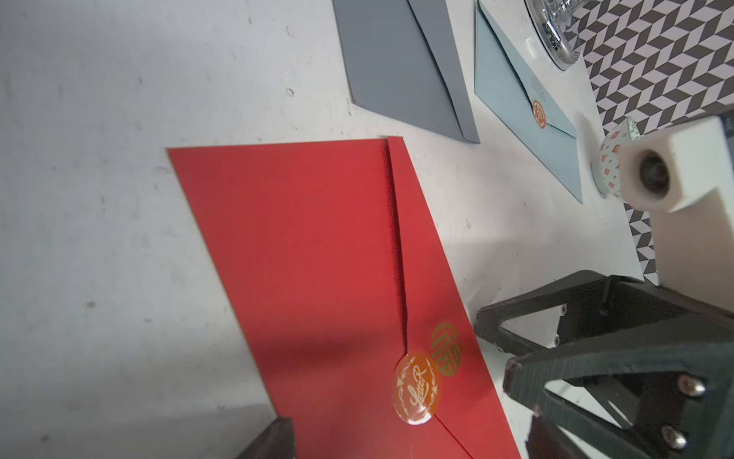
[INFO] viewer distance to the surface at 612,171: 38cm
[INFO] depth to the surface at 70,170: 9cm
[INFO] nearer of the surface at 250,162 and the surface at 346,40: The surface at 250,162
